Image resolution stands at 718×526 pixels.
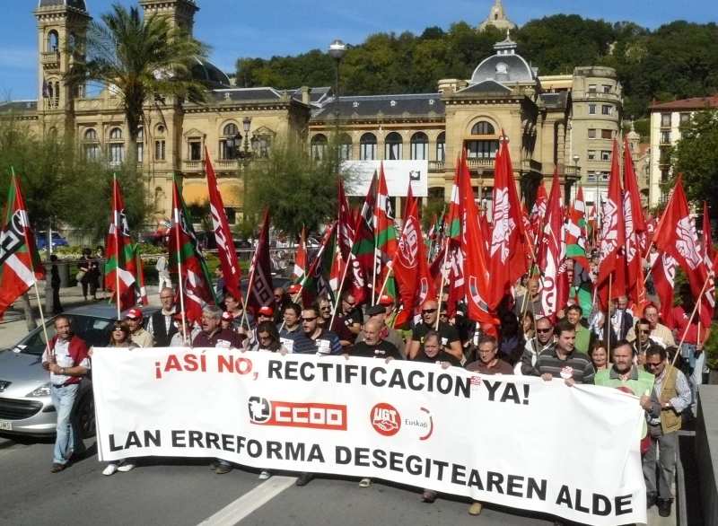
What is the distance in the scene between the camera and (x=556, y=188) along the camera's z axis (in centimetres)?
1402

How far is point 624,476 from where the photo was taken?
23.2 ft

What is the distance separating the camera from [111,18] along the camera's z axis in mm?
28344

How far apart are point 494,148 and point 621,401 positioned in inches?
2677

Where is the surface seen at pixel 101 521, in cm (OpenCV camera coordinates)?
(-210, 212, 747)

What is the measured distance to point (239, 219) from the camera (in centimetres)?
6053

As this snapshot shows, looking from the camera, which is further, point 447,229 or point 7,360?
point 447,229

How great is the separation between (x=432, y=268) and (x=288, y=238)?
25.8m

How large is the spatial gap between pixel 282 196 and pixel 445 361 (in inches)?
1155

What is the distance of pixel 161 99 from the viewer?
107 feet

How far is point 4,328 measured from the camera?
66.6 feet

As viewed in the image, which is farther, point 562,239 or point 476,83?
point 476,83

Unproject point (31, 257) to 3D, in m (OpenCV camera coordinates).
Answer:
(-3.74, -0.07, 10.45)

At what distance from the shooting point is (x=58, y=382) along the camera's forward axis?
29.2 ft

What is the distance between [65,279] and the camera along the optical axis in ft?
98.0

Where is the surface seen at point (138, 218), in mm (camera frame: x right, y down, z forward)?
(-7952, -1603, 32969)

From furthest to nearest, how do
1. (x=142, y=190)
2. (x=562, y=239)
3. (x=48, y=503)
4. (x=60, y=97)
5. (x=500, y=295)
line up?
(x=60, y=97) → (x=142, y=190) → (x=562, y=239) → (x=500, y=295) → (x=48, y=503)

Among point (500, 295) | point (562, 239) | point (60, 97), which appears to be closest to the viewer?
point (500, 295)

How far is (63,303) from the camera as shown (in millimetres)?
25312

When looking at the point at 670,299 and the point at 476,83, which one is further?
the point at 476,83

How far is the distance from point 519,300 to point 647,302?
5.81m

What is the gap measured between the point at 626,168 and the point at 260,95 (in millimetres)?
64715

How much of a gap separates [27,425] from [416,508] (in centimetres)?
447
